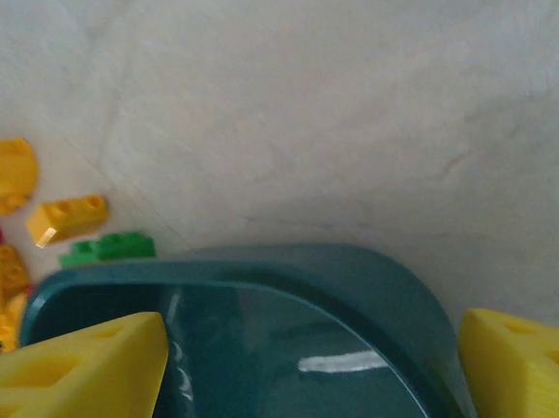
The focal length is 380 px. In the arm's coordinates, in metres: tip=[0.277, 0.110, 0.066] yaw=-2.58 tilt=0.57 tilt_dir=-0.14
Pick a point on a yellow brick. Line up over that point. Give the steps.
Yellow brick: pixel (56, 220)
Going straight down, the gripper lands at: (363, 278)
Gap right in the picture ≈ -0.155 m
Gap up in the picture ≈ 0.010 m
Picture right, in the arm's axes = (cos(yaw), sin(yaw)) = (cos(-2.58), sin(-2.58)) = (-0.846, -0.533)
Picture up, in the arm's axes = (-sin(yaw), cos(yaw)) = (0.533, -0.846)
Move = gap right · picture right + gap up · picture up = -0.155 · (-0.846, -0.533) + 0.010 · (0.533, -0.846) = (0.136, 0.074) m
New position = tip + move = (0.277, 0.110) + (0.136, 0.074) = (0.413, 0.184) m
Distance to move = √(0.136² + 0.074²) = 0.155 m
Lined up to begin with (within 0.02 m)? 0.155 ≥ 0.02, so no
